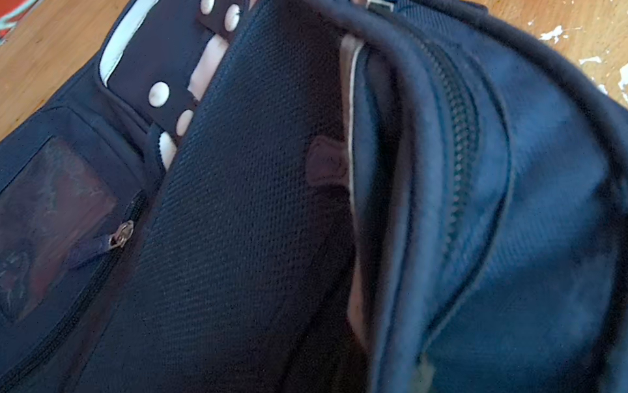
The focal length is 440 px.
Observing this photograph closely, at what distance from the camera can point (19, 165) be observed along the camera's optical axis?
0.330m

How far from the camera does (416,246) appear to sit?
0.081 m

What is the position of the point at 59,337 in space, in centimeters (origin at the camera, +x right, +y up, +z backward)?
(-13.5, -6.7, -28.1)

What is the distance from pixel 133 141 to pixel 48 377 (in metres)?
0.125

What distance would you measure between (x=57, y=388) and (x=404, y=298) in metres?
0.251

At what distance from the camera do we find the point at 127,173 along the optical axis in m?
0.296

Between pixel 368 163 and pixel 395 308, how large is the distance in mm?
31

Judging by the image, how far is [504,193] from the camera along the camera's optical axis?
9.2cm

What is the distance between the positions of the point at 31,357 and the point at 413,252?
26.9 cm

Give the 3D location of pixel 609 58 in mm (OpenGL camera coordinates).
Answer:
(212, 90, -277)

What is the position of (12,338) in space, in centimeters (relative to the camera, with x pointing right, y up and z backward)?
(-16.2, -6.8, -28.9)

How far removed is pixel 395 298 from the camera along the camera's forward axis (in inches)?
3.08

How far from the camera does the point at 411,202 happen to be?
0.277 feet

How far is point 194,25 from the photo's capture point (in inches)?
11.12

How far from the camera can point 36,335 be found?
28.5cm

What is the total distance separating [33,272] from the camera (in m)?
0.302
